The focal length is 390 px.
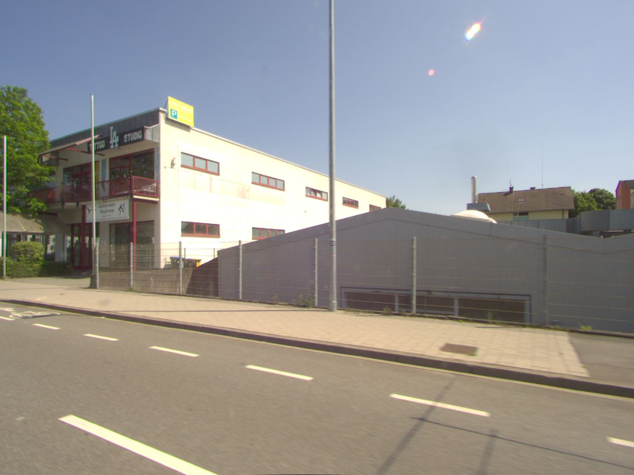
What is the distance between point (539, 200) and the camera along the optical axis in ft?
204

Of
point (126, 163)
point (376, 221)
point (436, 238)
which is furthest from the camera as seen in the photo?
point (126, 163)

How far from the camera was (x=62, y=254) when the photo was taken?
26421mm

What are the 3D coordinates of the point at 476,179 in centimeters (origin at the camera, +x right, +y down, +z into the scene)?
(1054, -365, 2630)

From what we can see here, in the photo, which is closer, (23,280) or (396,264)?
(396,264)

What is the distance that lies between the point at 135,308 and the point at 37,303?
3754 mm

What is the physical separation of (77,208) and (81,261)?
3.37 meters

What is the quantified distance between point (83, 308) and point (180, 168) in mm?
14180

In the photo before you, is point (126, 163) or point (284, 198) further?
point (284, 198)

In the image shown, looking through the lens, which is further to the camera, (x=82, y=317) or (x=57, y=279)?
(x=57, y=279)

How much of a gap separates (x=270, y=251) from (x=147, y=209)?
31.7 ft

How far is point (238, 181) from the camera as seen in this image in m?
27.2

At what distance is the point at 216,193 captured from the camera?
25.2 m

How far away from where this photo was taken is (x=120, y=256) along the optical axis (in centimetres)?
1396

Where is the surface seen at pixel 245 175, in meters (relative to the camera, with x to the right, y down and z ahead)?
(-5.16, -4.26, 27.98)

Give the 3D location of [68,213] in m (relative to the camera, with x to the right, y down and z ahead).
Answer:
(-17.16, -1.63, 26.13)

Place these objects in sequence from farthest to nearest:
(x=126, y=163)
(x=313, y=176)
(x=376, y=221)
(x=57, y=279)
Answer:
(x=313, y=176), (x=126, y=163), (x=57, y=279), (x=376, y=221)

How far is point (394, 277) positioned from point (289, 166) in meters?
21.0

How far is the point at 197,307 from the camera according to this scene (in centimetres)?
984

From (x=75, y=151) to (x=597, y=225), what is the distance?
1184 inches

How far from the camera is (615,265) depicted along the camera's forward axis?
36.3ft

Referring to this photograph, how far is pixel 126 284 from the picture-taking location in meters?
15.7

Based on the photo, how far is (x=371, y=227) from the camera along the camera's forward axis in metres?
14.5
